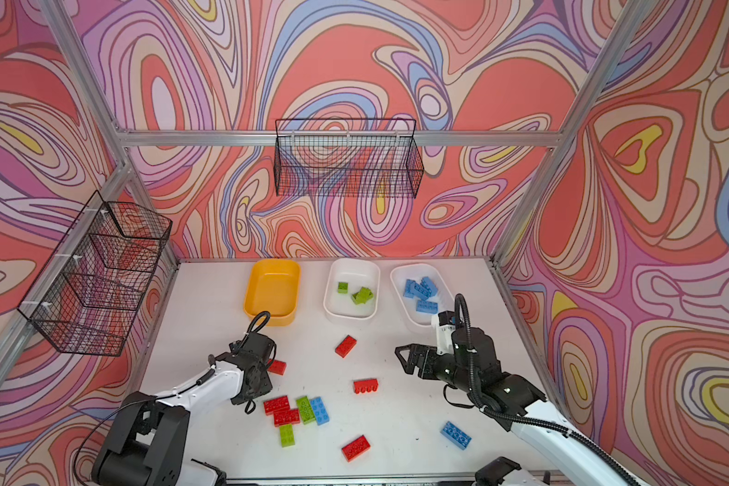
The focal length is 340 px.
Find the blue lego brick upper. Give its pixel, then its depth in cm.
(411, 288), 111.4 cm
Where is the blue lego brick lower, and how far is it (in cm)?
(424, 291), 111.6 cm
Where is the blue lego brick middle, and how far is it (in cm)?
(425, 307), 108.5 cm
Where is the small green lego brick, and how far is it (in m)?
(365, 294), 1.089 m
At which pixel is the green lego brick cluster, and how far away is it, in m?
(307, 412), 0.862 m
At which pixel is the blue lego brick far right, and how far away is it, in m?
(455, 435), 0.825 m
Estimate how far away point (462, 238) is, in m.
1.239
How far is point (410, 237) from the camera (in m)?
1.235
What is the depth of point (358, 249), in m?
1.267
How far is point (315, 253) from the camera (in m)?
1.278
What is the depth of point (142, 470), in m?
0.429
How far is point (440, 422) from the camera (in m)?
0.859
